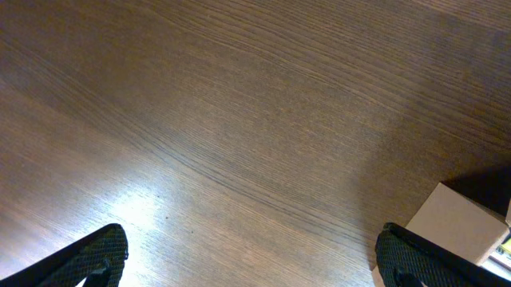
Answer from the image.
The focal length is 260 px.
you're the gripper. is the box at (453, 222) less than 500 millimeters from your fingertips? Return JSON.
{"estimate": true}
